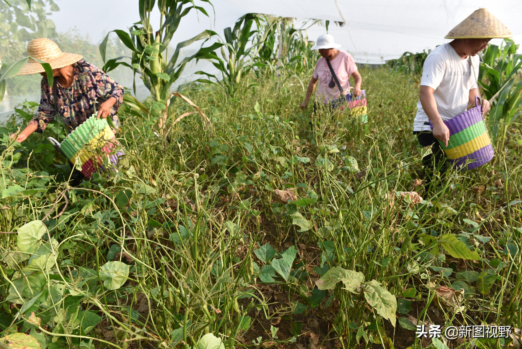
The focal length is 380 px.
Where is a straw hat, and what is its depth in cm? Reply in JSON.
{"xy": [479, 27], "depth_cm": 214.4}
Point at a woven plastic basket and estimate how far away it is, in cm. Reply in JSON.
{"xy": [468, 139], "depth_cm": 216.1}
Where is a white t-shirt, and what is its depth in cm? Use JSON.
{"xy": [447, 83], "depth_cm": 232.8}
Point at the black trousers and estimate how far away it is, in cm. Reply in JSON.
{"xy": [432, 158], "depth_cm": 233.8}
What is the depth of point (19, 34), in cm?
322.0
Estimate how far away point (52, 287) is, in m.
1.279
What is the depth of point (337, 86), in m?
3.353
